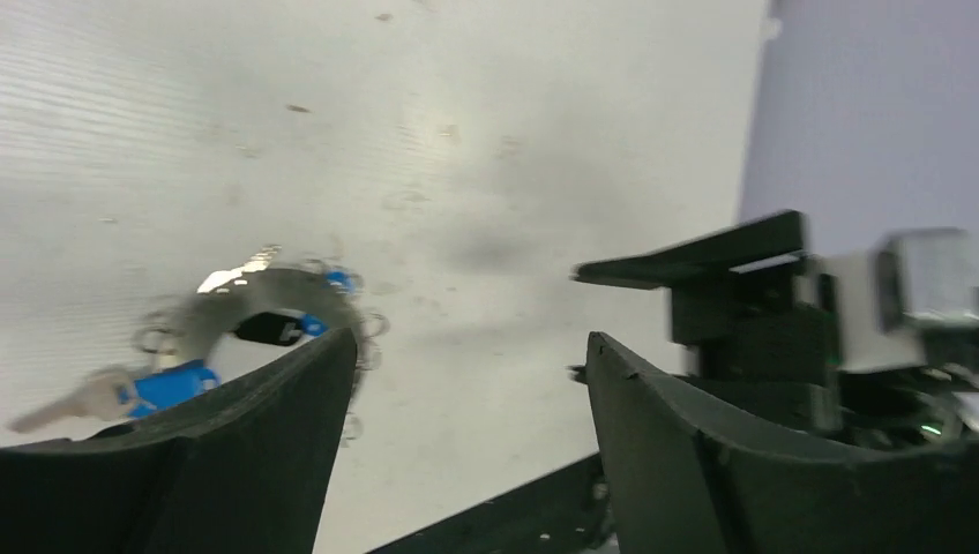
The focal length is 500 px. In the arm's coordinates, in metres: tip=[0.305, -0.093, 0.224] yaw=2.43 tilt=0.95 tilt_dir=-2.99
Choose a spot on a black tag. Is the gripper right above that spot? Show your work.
Black tag: at (270, 328)
Where the gripper would land: (244, 253)
Error right in the picture ~ 0.010 m
Error up in the picture ~ -0.050 m
Picture right, in the arm's axes = (cos(yaw), sin(yaw)) = (cos(2.43), sin(2.43)) = (-0.757, 0.653)
Picture up, in the arm's axes = (-sin(yaw), cos(yaw)) = (-0.653, -0.757)
Move = error right * picture right + error up * picture up = 0.010 * (-0.757, 0.653) + (-0.050) * (-0.653, -0.757) = (0.025, 0.044) m
New position = tip + move = (0.305, -0.093) + (0.025, 0.044) = (0.330, -0.049) m
Distance to move = sqrt(0.025**2 + 0.044**2) = 0.051 m
Lined up (within 0.02 m)? 0.051 >= 0.02, so no
